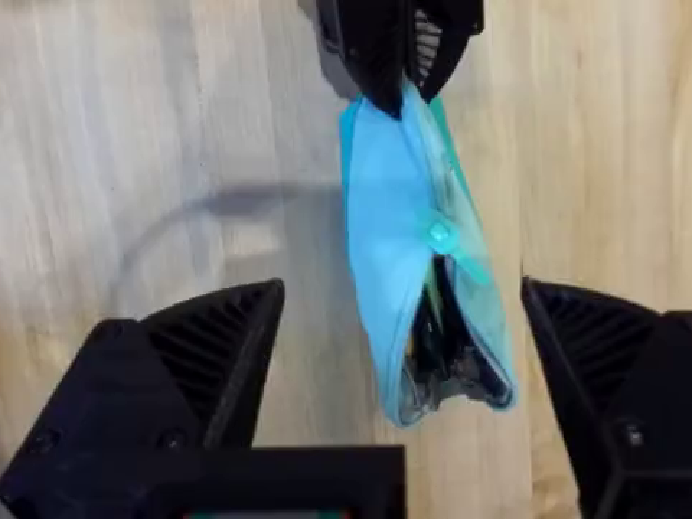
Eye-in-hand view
Operator: Where along the depth axis is point (299, 309), counting from the camera?
Options: 18.5 cm | 40.3 cm
Robot: 40.3 cm
Operator: If you measured from the camera, how much farther would point (411, 440) be than point (134, 111)?
Options: 8.7 cm | 13.5 cm | 5.6 cm | 21.0 cm
Robot: 5.6 cm
Operator: What's the camera depth reading for point (539, 23)?
Options: 23.9 cm | 38.7 cm
Robot: 38.7 cm
